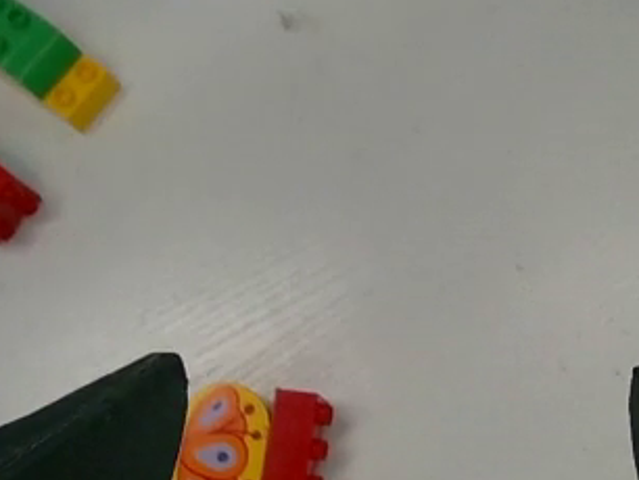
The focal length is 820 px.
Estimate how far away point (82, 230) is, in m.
0.401
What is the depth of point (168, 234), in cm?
40.1
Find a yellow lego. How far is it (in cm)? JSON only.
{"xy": [86, 88], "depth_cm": 39.9}
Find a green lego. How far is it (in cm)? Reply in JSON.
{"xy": [7, 36], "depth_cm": 38.3}
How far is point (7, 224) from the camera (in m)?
0.392
